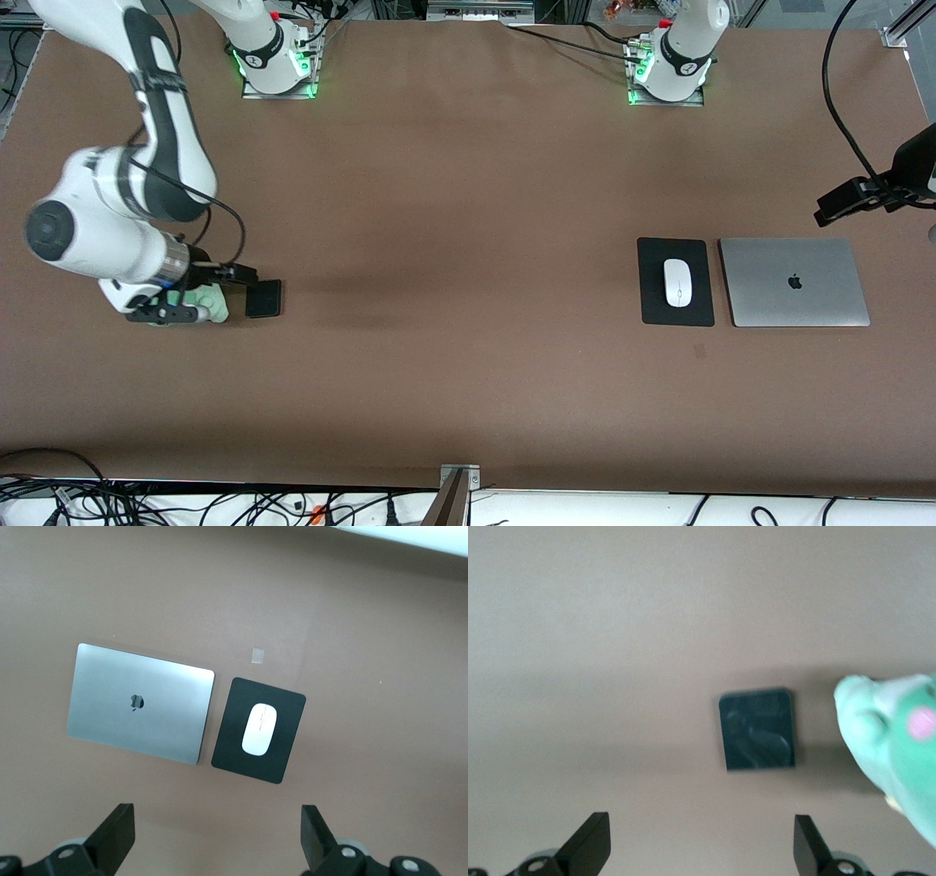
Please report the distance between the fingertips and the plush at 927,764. 12.0 cm.
